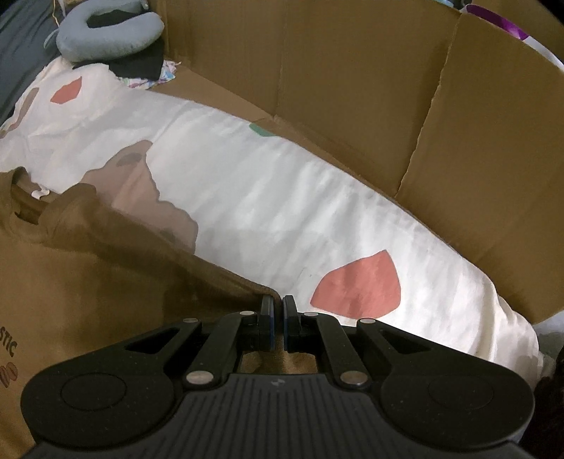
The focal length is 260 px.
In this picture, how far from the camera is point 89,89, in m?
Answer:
approx. 0.315 m
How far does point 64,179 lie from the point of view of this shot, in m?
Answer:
approx. 0.229 m
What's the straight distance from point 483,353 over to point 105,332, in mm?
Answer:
approx. 272 mm
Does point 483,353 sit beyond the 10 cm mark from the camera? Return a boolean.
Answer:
true
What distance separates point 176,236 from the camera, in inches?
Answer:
approx. 8.0 in
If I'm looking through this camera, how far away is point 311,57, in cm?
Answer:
approx. 25.8 cm
